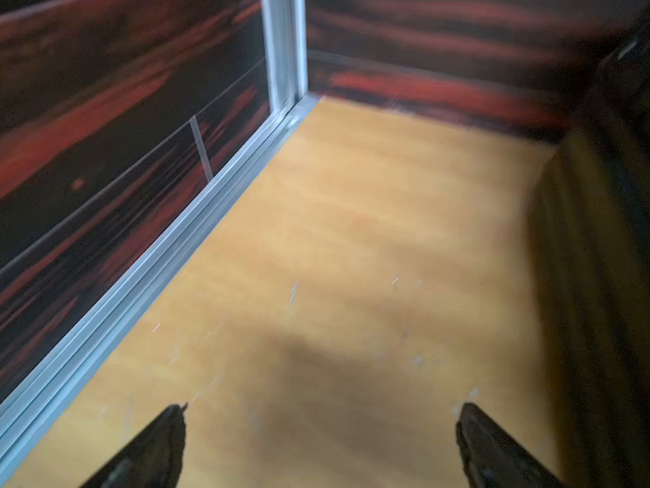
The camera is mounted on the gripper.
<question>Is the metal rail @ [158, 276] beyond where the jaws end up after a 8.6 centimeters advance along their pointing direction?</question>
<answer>yes</answer>
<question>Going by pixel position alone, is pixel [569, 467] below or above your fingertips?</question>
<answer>below</answer>
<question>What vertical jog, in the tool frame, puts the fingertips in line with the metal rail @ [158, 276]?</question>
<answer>5.9 centimeters down</answer>
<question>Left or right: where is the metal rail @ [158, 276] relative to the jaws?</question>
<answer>left</answer>
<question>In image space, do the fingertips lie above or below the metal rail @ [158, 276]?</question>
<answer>below</answer>
